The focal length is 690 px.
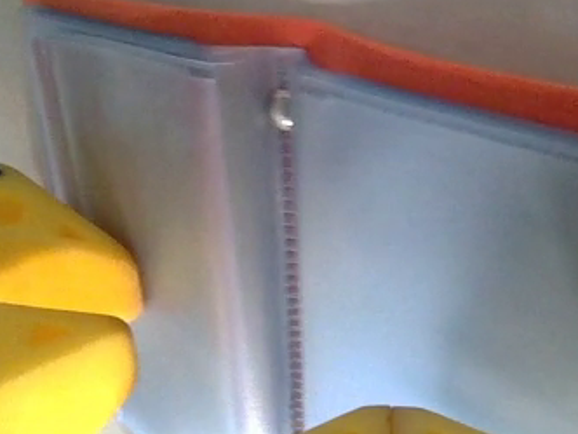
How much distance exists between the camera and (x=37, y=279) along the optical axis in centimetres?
13.5

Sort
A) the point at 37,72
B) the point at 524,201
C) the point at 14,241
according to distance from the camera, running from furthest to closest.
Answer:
the point at 37,72 → the point at 14,241 → the point at 524,201

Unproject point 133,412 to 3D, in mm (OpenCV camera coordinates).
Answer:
(-37, 47, 175)

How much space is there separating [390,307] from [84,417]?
0.177 ft

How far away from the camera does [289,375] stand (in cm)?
13.4

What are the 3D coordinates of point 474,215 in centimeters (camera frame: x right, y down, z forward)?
(2.6, 0.0, 9.3)

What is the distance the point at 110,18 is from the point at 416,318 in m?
0.08

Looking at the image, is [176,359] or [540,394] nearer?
[540,394]

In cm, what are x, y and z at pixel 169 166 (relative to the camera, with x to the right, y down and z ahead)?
(-2.1, -0.9, 12.8)

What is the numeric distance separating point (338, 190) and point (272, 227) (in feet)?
0.06

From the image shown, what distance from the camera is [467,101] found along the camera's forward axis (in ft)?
0.30

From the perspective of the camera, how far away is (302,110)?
0.359 feet

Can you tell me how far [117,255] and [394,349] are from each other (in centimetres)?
5.8

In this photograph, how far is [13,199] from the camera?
0.14 m

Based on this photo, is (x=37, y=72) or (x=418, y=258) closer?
(x=418, y=258)

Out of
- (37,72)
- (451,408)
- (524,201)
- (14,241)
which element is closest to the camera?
(524,201)

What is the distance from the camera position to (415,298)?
4.15 inches

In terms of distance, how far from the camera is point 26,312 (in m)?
0.12

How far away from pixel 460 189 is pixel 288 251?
39mm

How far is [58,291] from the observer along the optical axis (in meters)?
0.14

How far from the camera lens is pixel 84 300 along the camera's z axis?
0.14 m

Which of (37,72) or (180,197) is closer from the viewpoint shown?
(180,197)

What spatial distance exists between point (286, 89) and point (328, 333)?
0.04 meters
